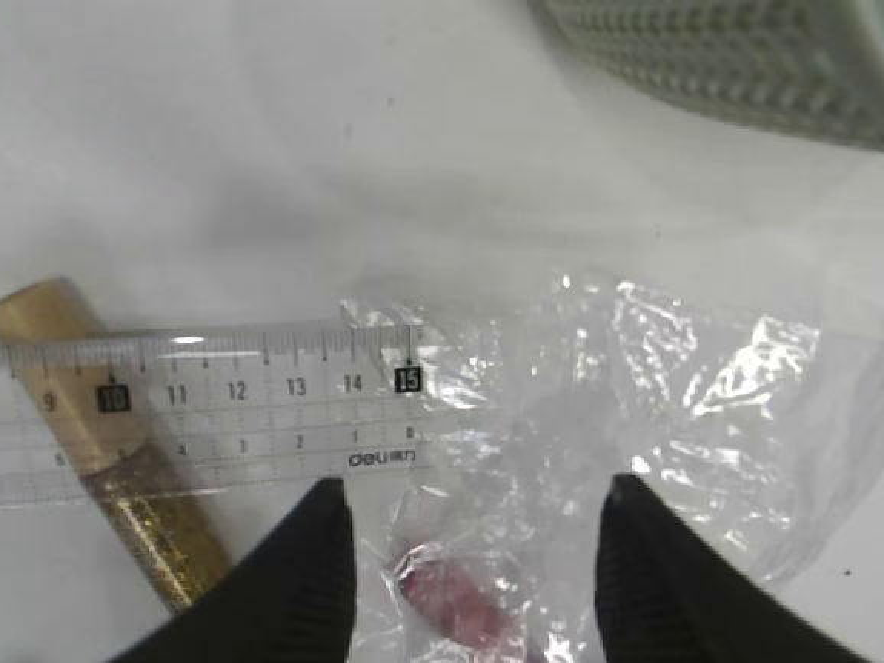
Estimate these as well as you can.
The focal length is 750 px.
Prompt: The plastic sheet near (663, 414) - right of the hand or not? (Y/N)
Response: Y

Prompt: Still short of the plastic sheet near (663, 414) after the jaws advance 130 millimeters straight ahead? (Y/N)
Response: N

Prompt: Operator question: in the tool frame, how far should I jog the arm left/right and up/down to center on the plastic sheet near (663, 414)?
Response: 48 millimeters right, then 21 millimeters down

